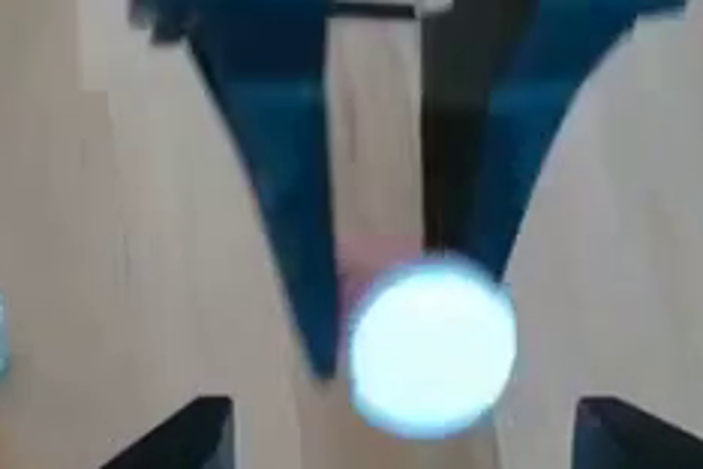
### Give me the width of the white cap at pixel [431, 335], please. (Unit: centimeters) Just the number.
2.6

